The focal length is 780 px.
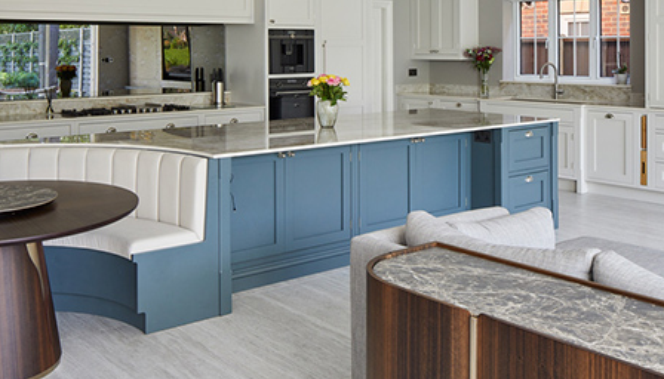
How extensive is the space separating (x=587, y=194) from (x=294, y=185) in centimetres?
403

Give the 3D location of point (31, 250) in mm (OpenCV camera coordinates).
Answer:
(-1259, 258, 3218)

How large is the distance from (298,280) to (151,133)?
1299 mm

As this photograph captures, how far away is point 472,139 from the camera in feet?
19.1

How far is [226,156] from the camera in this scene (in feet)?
13.1

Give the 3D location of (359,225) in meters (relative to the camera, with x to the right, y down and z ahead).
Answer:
(0.18, 0.23, 5.08)

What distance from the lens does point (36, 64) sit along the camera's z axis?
6.50 metres

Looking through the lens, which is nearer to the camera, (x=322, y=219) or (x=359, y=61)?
(x=322, y=219)

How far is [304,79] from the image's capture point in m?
7.53

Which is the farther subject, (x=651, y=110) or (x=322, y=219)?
(x=651, y=110)

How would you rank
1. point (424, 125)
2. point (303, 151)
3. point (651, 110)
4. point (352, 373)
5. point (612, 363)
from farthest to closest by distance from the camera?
point (651, 110) → point (424, 125) → point (303, 151) → point (352, 373) → point (612, 363)

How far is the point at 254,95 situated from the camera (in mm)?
7419

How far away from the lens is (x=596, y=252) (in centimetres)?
240

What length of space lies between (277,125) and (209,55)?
2486 millimetres

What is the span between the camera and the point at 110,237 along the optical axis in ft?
12.3

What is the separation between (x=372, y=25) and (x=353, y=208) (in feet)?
12.5

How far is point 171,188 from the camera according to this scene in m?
3.98

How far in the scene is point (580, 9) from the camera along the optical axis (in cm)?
820

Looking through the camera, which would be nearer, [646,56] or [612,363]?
[612,363]

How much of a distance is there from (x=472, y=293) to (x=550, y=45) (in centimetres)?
696

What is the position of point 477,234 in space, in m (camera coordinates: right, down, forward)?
(0.53, 0.16, 2.85)

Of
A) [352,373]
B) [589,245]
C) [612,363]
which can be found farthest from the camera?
[589,245]

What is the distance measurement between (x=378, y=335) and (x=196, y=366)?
4.60 ft
